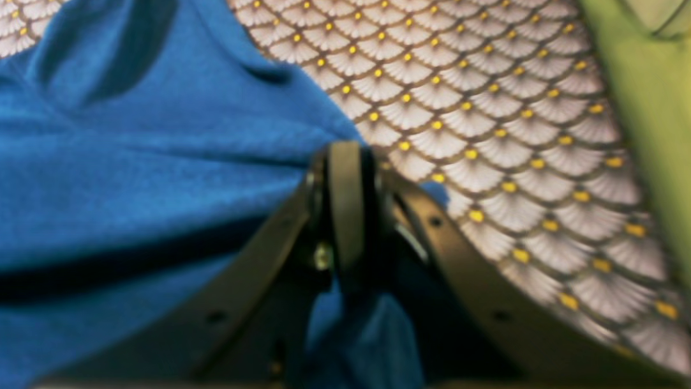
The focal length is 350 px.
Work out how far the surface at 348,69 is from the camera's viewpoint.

Approx. 23.9 centimeters.

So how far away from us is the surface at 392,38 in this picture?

Approx. 25.9 centimeters.

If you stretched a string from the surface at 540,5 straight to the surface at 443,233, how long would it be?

Approx. 29.1 centimeters.

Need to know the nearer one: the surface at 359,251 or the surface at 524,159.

The surface at 359,251.

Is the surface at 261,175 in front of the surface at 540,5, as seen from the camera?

Yes.

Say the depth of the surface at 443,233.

Approx. 7.7 centimeters.

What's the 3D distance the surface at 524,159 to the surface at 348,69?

Approx. 12.7 centimeters.

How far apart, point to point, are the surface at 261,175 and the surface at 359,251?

Approx. 9.2 centimeters.

